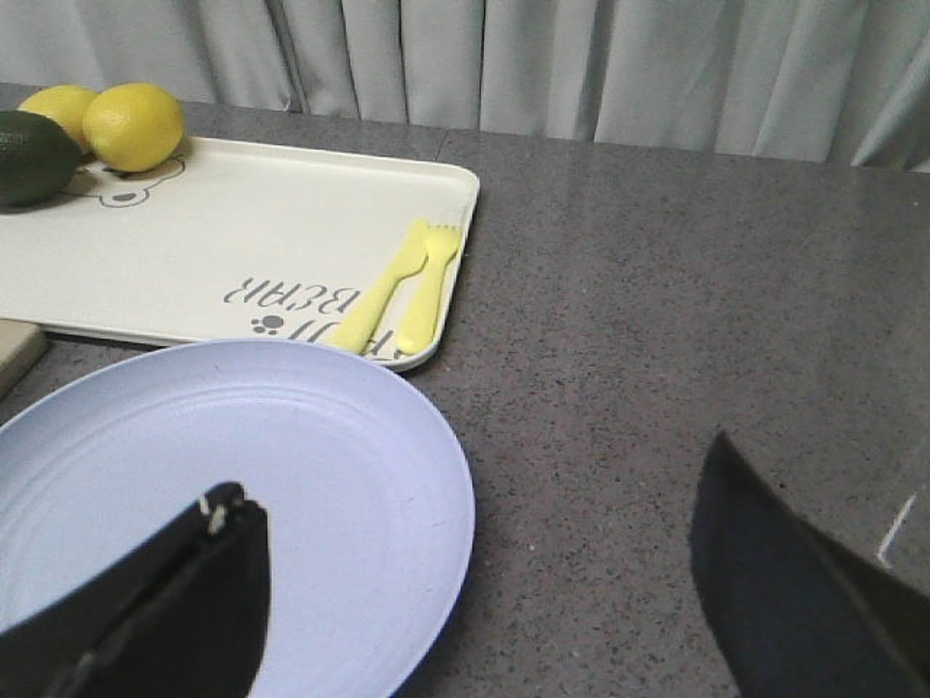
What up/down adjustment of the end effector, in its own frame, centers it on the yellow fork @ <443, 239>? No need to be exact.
down 5cm
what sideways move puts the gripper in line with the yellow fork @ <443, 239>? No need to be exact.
left 2cm
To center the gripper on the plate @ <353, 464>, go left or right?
left
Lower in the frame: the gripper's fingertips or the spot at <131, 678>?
the spot at <131, 678>
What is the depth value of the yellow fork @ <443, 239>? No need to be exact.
51cm
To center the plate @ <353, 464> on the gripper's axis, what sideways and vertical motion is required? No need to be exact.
left 6cm, down 11cm
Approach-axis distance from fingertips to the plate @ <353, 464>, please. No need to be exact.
21cm
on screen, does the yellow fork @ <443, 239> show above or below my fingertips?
above
